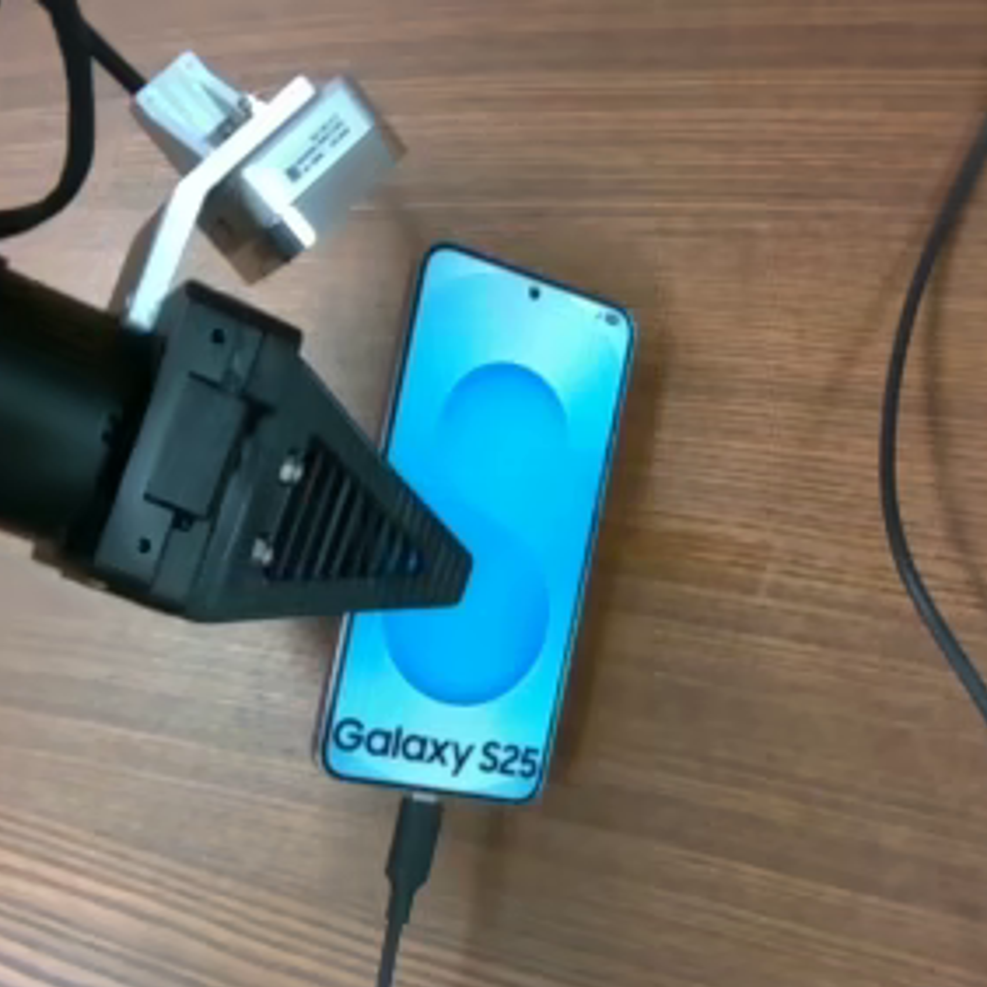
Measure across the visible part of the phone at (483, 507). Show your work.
True size ≈ 14.2 cm
Opposite edges: (425, 788), (533, 274)
Apparent size = √((533 - 425)² + (788 - 274)²) = 525 px
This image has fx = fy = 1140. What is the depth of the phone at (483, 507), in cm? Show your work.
Distance from the camera = focal length · true size / apparent size = 1140 · 14.2 / 525 = 30.8 cm
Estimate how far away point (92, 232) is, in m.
0.421
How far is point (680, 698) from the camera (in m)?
0.332
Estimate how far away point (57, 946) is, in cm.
39.1
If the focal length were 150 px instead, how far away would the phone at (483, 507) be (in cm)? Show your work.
Distance from the camera = focal length · true size / apparent size = 150 · 14.2 / 525 = 4.1 cm
